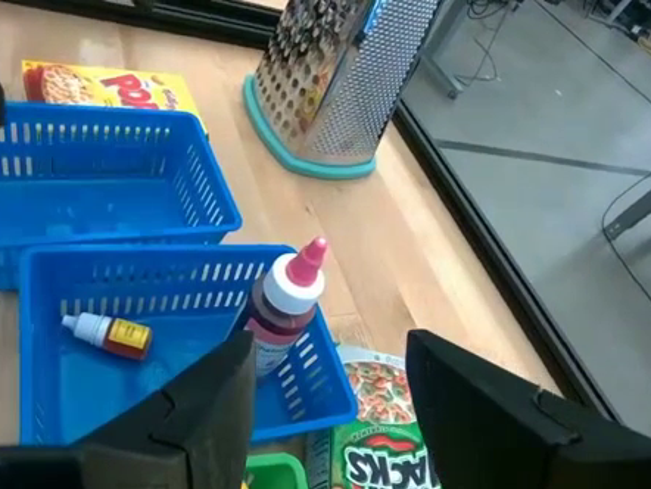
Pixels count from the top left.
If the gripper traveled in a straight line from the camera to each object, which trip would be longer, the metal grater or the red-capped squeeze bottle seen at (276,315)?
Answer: the metal grater
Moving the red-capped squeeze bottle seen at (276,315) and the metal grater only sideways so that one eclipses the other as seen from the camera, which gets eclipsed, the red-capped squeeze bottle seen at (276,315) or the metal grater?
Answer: the metal grater
